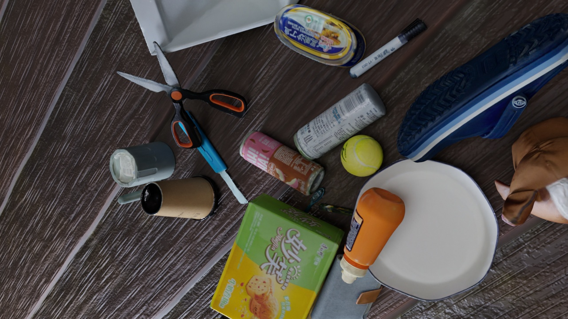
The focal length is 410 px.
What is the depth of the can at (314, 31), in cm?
64.5
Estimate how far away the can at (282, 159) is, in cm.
70.9
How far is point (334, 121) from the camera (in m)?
0.620
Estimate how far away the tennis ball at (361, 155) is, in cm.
63.6
